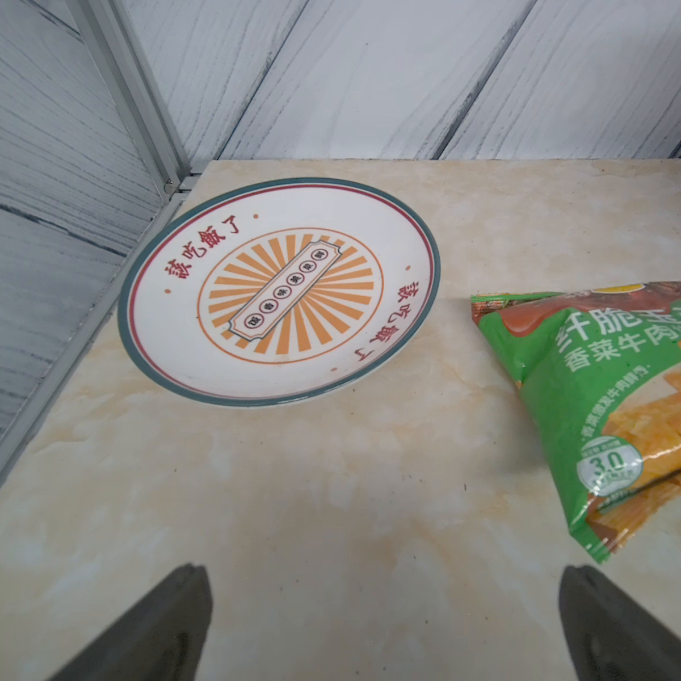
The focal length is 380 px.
If a plan requires the green snack packet at [660, 379] to be right of the gripper in the camera view, is that requirement met?
Answer: yes
To extend this photo's scene beyond the green snack packet at [660, 379], continuing away from the gripper, should I add canvas on the left or right edge?
Answer: right
